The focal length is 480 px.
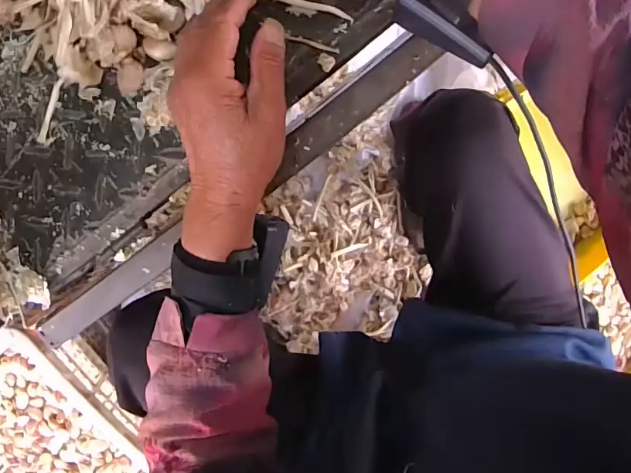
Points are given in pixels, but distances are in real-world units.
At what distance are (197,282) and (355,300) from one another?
1.734 feet

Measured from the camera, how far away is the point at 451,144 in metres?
0.379

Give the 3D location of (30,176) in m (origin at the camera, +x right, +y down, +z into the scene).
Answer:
(-0.225, -0.043, 0.327)

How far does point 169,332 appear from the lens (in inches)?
11.83

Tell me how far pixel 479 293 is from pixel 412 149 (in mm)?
145

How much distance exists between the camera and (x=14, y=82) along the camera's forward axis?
12.61 inches

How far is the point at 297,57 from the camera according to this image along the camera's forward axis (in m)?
0.310

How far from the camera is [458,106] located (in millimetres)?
377

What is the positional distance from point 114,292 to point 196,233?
11.1cm

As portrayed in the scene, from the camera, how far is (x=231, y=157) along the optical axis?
0.868 feet

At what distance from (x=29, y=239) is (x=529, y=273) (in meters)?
0.431

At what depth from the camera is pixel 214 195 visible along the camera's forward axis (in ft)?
0.902

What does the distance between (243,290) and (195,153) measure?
9.0 centimetres

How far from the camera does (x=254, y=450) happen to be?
1.032 ft

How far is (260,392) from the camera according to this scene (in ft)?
1.088

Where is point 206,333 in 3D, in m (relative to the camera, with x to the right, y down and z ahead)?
(-0.066, 0.062, 0.290)

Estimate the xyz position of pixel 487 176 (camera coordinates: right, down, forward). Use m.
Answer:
(0.143, -0.044, 0.372)
